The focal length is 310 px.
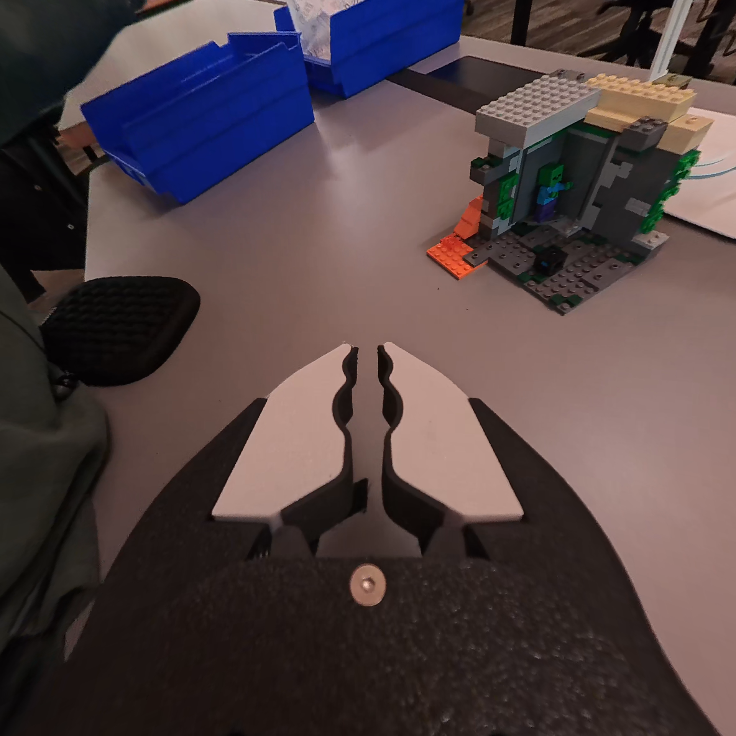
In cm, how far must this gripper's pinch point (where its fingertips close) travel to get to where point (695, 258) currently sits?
27.7

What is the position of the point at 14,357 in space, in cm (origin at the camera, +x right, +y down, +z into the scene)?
(-27.2, -0.8, 23.8)

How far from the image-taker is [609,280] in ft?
0.763

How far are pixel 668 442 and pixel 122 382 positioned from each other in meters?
0.407

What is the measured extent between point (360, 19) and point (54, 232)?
3.715 ft

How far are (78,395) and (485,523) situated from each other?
36.0 cm

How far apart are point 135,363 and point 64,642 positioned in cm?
19.2

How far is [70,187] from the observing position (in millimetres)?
944

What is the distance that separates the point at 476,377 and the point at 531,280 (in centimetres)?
10.1

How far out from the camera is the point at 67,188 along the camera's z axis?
37.28 inches

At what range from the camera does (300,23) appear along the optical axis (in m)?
0.552

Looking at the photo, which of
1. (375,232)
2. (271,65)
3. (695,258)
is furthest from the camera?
(271,65)

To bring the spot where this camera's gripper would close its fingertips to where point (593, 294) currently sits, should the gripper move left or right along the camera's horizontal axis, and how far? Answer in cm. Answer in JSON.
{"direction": "right", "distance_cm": 17.0}

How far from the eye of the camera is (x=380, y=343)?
9.91 inches

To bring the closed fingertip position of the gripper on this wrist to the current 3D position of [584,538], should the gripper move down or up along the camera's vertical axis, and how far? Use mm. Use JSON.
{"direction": "down", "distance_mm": 41}

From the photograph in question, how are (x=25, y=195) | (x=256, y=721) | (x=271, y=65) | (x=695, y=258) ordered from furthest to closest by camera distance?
(x=25, y=195)
(x=271, y=65)
(x=695, y=258)
(x=256, y=721)

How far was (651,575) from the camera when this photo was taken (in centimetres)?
14.8

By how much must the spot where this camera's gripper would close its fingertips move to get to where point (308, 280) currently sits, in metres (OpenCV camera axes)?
(-0.060, -0.080, 0.166)

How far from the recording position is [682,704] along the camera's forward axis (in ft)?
0.136

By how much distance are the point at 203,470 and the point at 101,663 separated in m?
0.034

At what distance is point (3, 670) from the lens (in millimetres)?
162

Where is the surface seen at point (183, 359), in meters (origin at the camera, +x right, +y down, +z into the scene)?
(-0.171, -0.008, 0.286)

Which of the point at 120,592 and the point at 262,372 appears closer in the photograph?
the point at 120,592

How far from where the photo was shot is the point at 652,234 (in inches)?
9.24

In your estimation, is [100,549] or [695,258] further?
[695,258]

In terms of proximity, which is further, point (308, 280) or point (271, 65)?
point (271, 65)

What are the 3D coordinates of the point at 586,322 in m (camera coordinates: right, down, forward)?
(0.159, -0.033, 0.226)
